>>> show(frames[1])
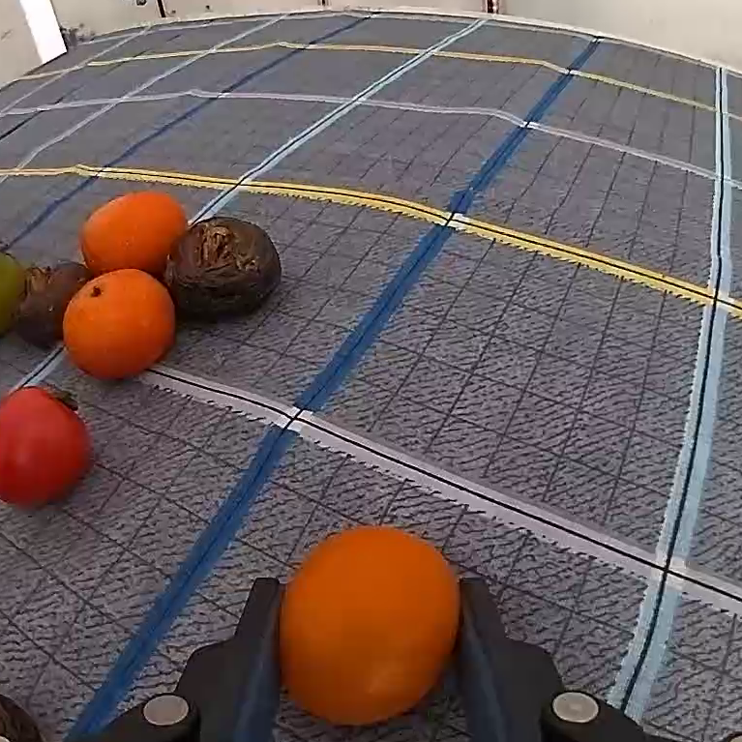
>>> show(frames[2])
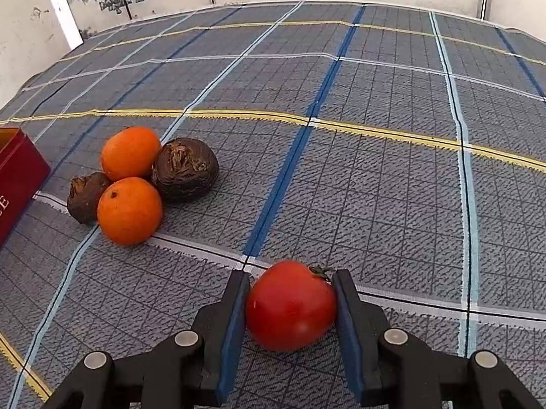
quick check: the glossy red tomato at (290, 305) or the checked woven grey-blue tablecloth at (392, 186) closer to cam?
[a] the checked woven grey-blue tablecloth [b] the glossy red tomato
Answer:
[b] the glossy red tomato
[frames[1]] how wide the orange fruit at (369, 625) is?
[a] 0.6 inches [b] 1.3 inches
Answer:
[b] 1.3 inches
